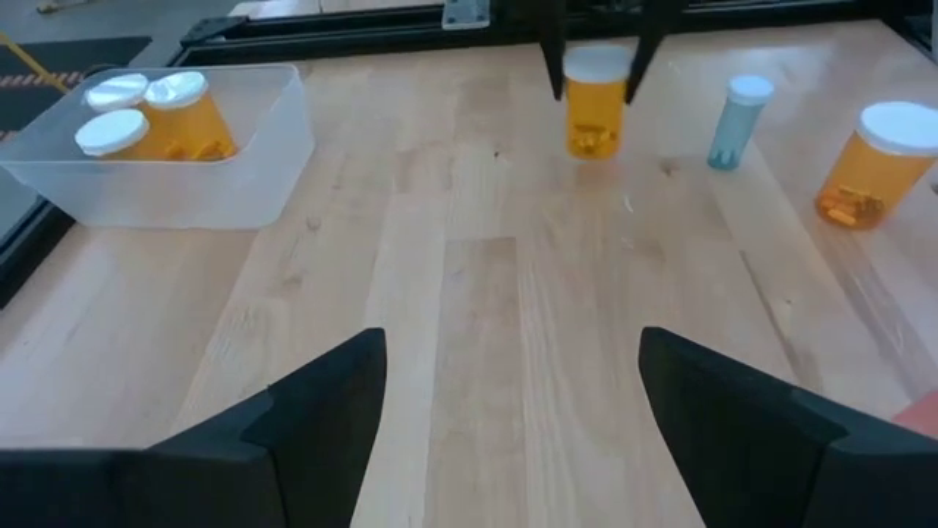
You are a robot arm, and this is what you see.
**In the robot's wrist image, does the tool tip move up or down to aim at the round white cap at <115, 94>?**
up

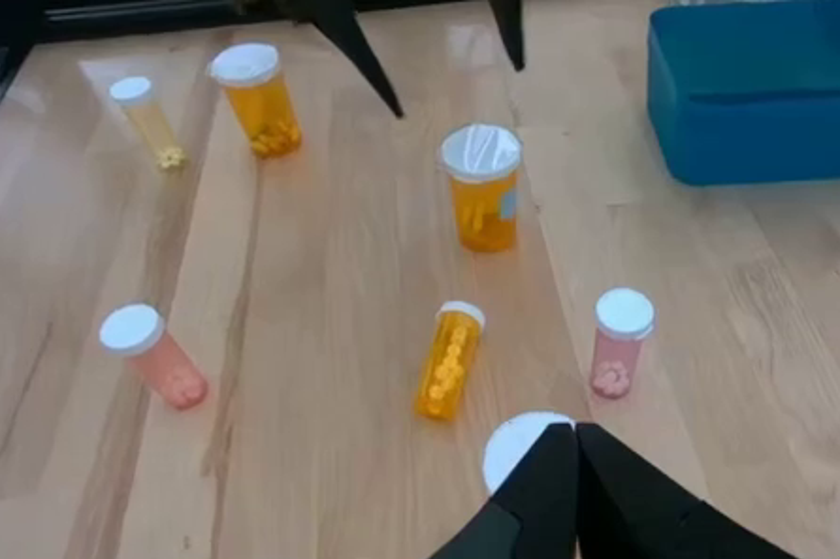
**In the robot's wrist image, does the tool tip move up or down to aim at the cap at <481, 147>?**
up

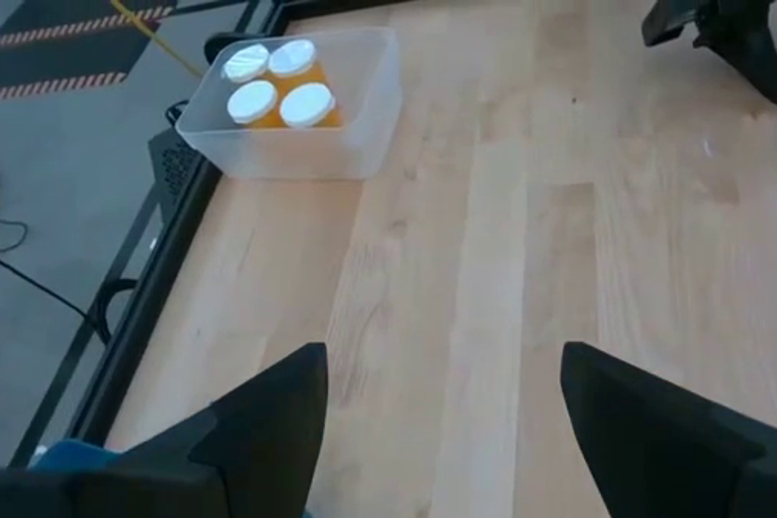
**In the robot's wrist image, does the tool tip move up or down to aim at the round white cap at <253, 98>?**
up

